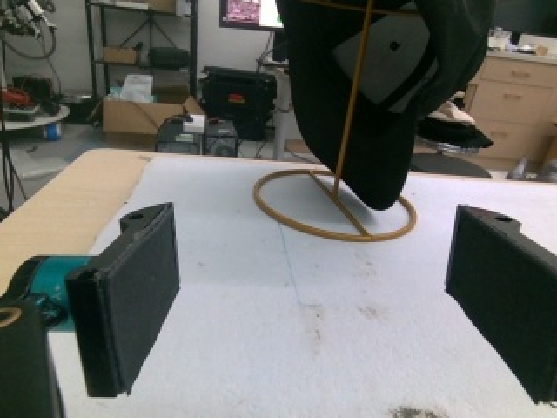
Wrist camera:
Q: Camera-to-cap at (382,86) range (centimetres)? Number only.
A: 32.7
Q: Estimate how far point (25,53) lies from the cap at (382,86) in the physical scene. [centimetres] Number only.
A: 326.4
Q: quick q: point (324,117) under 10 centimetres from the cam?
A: No.
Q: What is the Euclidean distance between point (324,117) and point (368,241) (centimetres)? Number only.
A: 11.9
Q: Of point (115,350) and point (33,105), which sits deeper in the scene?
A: point (33,105)
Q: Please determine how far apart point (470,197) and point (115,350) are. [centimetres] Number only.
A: 44.7
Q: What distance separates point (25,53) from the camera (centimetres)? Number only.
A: 273.5
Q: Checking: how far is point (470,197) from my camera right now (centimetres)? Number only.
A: 43.6
